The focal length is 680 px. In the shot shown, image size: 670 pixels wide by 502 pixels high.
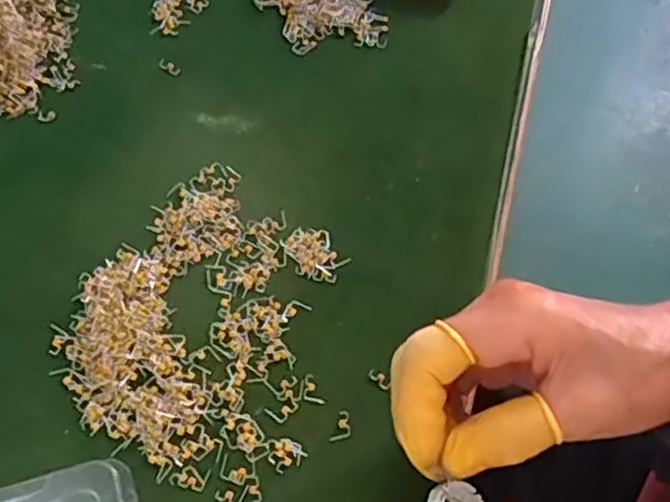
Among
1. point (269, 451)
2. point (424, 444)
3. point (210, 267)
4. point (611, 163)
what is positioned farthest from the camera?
point (611, 163)

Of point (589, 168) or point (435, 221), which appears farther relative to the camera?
point (589, 168)

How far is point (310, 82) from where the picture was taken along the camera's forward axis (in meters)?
0.400

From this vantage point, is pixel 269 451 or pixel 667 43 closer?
pixel 269 451

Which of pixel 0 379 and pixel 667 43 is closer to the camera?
pixel 0 379

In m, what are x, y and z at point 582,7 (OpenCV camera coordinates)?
(0.479, -0.471, 1.311)

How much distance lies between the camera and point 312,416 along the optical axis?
0.326 m

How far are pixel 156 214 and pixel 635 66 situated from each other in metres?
1.152

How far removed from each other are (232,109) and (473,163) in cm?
14.1

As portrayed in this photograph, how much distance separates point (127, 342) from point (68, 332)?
0.031 metres

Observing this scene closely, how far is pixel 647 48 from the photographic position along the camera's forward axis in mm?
1267

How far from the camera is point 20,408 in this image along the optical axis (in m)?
0.320

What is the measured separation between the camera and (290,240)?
35.9 cm

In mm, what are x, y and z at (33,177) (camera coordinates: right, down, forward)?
(-161, -39, 363)

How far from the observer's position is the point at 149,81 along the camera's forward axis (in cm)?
39.3

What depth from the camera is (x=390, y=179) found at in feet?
1.248

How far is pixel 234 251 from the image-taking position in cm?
35.5

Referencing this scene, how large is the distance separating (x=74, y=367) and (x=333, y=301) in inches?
5.08

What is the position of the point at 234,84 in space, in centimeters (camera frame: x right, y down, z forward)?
(-6.0, -9.8, 39.8)

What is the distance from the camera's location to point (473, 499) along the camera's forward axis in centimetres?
27.3

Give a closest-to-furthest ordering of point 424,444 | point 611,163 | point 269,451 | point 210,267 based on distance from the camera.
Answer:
point 424,444 < point 269,451 < point 210,267 < point 611,163

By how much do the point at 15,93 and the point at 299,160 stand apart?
0.163 m

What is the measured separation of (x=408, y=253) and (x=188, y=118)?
0.146 metres
